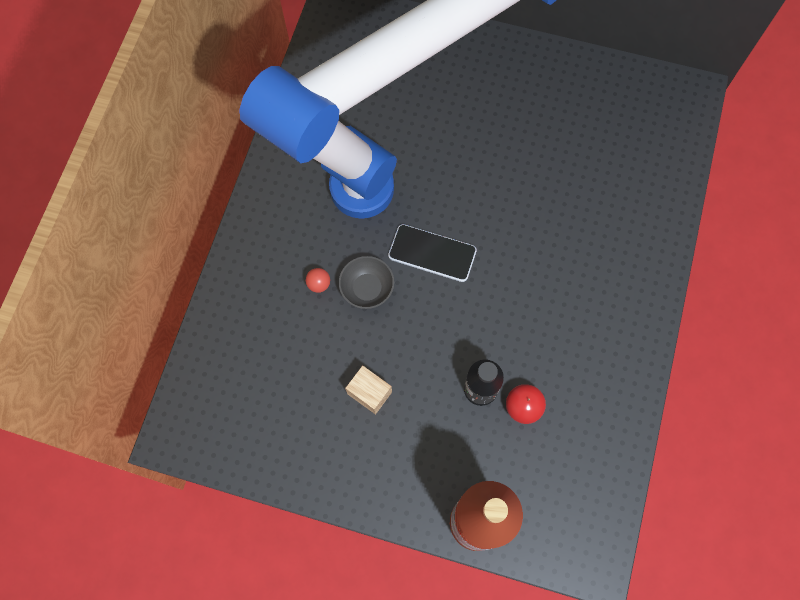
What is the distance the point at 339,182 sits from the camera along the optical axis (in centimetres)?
148.6

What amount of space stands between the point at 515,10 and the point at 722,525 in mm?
1326

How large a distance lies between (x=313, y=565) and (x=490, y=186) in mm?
1057

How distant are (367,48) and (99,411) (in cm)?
80.2

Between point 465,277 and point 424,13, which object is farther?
point 465,277

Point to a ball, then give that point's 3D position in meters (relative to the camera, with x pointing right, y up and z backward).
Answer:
(317,280), at (-0.142, 0.034, -1.423)

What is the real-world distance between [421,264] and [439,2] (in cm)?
47.6

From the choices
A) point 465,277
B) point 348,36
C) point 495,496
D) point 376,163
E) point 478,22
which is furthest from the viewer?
point 348,36

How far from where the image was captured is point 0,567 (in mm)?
2019

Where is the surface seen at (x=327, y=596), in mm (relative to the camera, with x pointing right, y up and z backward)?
(-175, -715, -1991)

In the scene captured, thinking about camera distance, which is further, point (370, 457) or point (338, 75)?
point (370, 457)

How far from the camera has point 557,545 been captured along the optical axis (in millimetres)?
1324

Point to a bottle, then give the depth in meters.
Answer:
[483, 382], 1.289 meters

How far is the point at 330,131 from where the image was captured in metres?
1.106

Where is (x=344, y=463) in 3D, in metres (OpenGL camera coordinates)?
(-0.092, -0.271, -1.368)

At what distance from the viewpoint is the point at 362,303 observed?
144.2 cm

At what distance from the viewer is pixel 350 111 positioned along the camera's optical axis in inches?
61.83

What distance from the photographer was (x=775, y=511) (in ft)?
6.695

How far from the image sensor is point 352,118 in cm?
156.6
